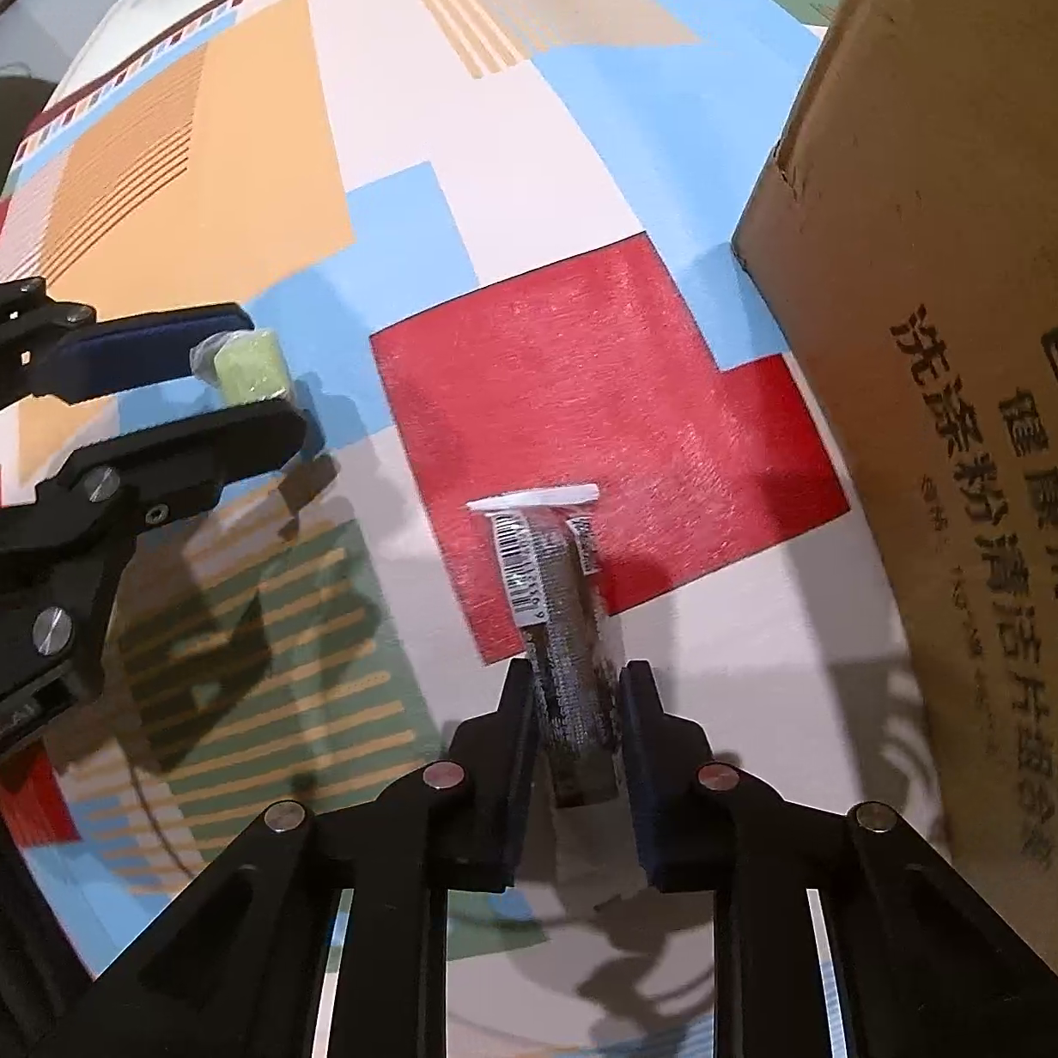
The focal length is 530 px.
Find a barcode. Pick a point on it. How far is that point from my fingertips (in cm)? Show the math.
Where the fingertips would meet: pixel (582, 678), depth ≈ 12.9 cm
Barcode: pixel (519, 571), depth ≈ 11.1 cm
Forward = object depth - fingertip depth = 11.1 - 12.9 = -1.8 cm
Right of the fingertips ≈ -1.3 cm
Down from the fingertips ≈ -2.8 cm
Total distance = sqrt(forward^2 + right^2 + down^2) = sqrt((-1.8)^2 + (-1.3)^2 + (-2.8)^2) = 3.6 cm
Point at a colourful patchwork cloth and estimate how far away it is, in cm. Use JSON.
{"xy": [477, 172], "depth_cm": 14.8}
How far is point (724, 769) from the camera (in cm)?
8.0
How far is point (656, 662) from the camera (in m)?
0.134
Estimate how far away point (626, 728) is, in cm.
10.0
